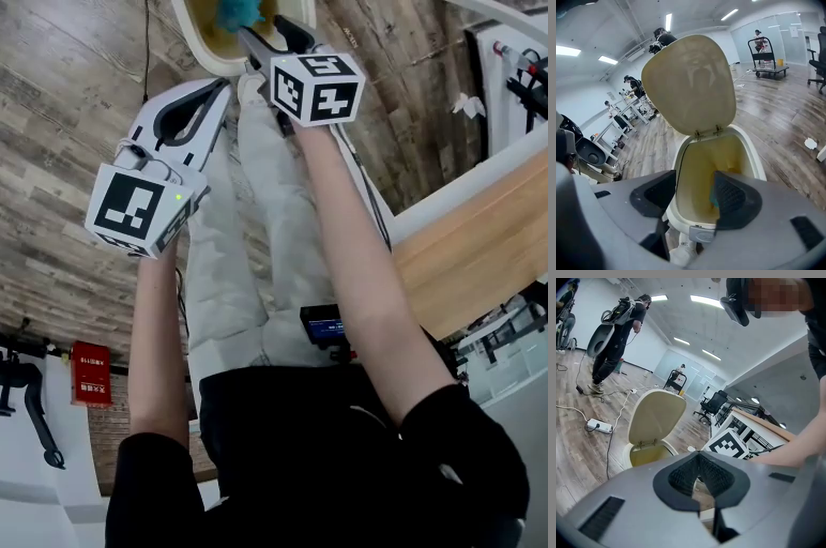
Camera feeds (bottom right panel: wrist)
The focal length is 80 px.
- Between the point at 673,451 and the point at 631,406, which is nearer the lens?
= point at 673,451
- Between the bin at 650,452 and the point at 643,427, which is nearer the lens?
= point at 643,427
- Between the point at 709,357 and the point at 647,430, which is nearer the lens?
= point at 647,430
- Between the point at 656,383 and the point at 691,345, which is nearer the lens?
= point at 656,383
